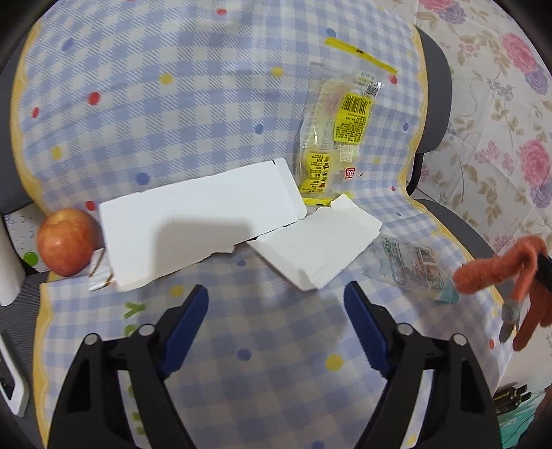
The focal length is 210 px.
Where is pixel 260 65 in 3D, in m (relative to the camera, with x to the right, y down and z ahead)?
(-0.014, -0.164, 0.160)

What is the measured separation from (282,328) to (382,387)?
0.09 metres

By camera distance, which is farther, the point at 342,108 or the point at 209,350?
the point at 342,108

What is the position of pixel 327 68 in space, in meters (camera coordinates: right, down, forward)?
(0.058, -0.182, 0.179)

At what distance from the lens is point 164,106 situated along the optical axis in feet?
0.47

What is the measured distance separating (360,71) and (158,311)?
0.32m

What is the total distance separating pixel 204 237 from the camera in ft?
0.64

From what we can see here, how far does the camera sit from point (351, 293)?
103 millimetres

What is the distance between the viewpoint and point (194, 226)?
19.0cm

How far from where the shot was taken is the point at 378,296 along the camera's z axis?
0.17 m

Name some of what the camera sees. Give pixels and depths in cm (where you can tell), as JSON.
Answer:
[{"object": "white paper roll", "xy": [8, 269]}, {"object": "small foil scrap", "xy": [100, 276], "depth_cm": 14.0}, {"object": "yellow-labelled clear wrapper", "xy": [331, 137]}, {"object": "red apple", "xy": [65, 247]}, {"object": "small clear wrapper", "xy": [410, 266]}]

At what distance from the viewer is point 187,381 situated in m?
0.11

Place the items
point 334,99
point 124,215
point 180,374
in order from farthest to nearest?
point 334,99 > point 124,215 > point 180,374

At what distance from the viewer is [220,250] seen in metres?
0.20

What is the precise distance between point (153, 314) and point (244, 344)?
0.08 meters

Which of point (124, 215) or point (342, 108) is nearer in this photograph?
point (124, 215)

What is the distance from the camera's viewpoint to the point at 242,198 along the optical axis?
0.714 ft

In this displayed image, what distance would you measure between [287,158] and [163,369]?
241 millimetres
